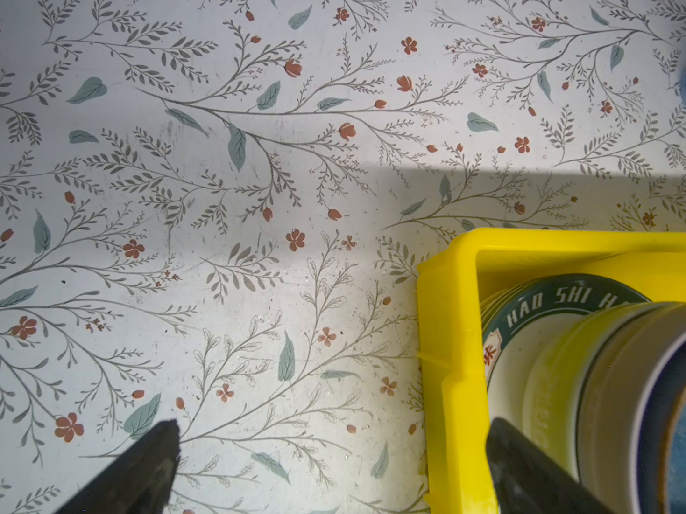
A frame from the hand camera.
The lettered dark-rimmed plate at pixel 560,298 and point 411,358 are 12.0 cm apart.
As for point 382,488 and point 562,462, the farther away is point 382,488.
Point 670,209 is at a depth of 32.8 cm.
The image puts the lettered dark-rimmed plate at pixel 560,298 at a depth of 24.8 cm.
